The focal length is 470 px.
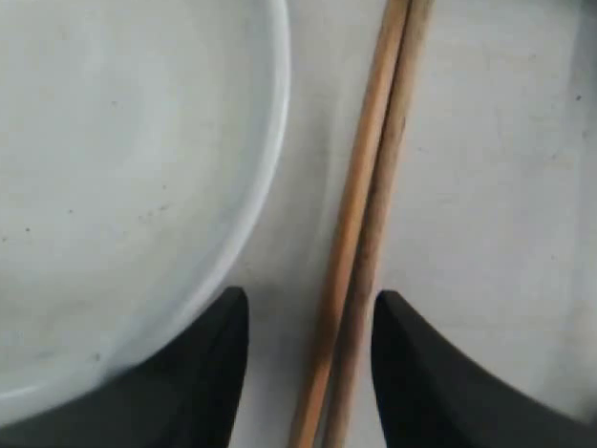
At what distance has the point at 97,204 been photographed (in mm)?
131

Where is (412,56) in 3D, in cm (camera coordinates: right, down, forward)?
(3.2, -4.8, 13.3)

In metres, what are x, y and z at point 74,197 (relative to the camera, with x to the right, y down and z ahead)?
(-0.062, -0.007, 0.130)

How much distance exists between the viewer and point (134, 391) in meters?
0.070

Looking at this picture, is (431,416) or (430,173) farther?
(430,173)

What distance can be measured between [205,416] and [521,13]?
13.1cm

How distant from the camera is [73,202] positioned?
0.131 m

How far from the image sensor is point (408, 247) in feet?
0.447

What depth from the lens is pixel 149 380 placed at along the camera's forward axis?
7.4 cm

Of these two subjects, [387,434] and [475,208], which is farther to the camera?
[475,208]

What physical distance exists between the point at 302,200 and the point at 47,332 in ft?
0.263

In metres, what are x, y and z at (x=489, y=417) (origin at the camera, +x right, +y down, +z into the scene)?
(0.026, 0.026, 0.065)

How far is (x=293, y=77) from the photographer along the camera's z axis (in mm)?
134

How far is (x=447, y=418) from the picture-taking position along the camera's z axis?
66mm

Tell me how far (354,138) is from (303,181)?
0.063 feet

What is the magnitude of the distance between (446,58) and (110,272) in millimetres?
112

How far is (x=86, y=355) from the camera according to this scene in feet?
0.438

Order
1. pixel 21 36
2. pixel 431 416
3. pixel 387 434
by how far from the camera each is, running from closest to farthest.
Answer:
pixel 431 416, pixel 387 434, pixel 21 36

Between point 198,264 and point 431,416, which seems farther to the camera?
point 198,264

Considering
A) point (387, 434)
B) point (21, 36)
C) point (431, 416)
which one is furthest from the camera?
point (21, 36)

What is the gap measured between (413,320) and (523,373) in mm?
60

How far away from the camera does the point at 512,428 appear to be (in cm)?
6.2
